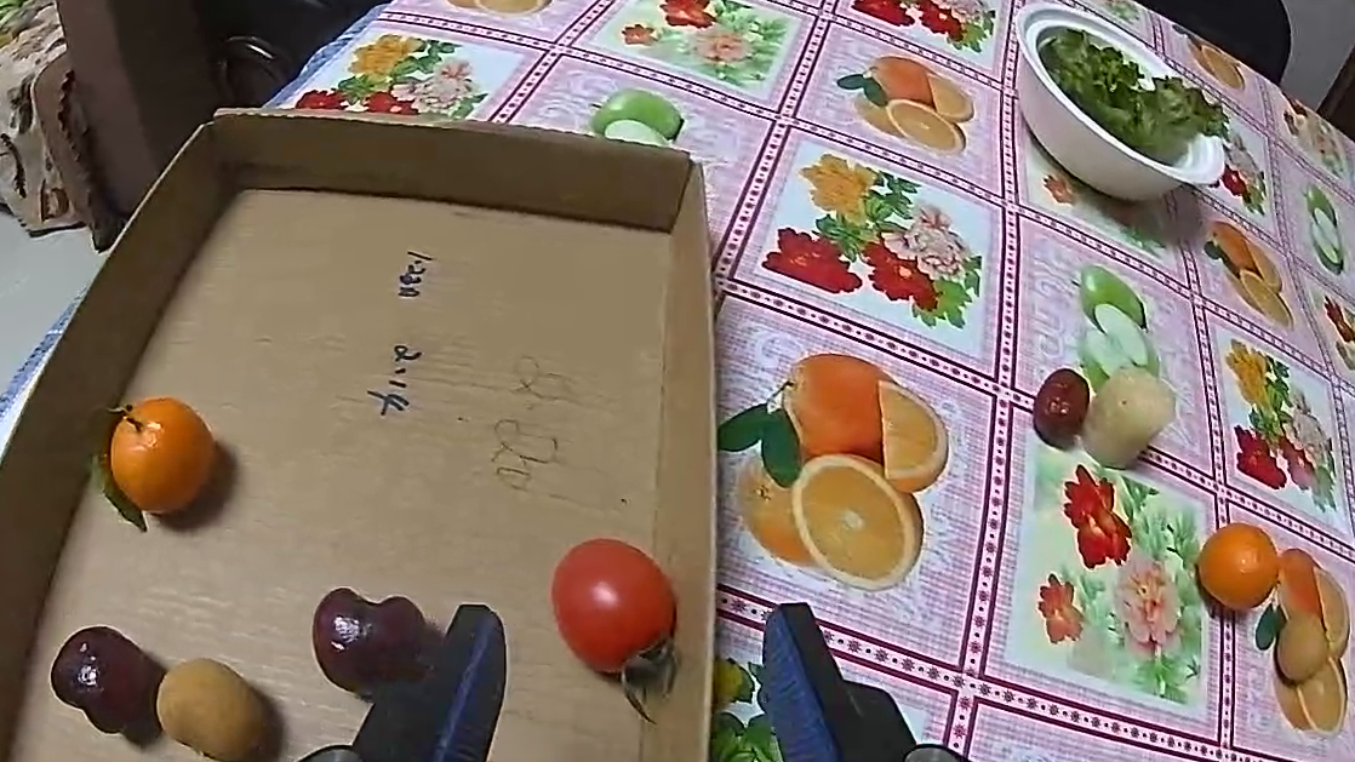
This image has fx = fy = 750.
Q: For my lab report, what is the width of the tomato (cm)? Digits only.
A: 3.1
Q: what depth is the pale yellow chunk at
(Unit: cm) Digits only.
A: 23.9
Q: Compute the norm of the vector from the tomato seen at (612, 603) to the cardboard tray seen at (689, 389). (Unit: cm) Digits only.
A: 7.7
